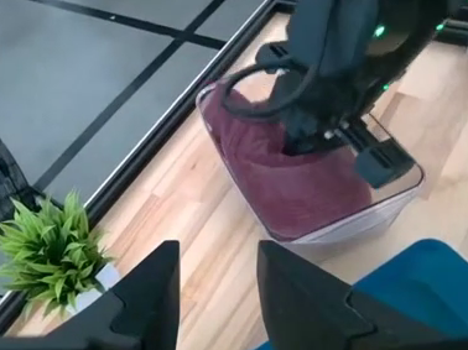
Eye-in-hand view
### If the end effector travels 10 cm straight along where it's pointed, does it stop short of the maroon hat at (x=299, y=188)? Return JSON.
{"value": true}

### sideways offset the maroon hat at (x=299, y=188) vs gripper
I need it in centimetres. Return JSON. Use signs: + is right.
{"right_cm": 10.2}

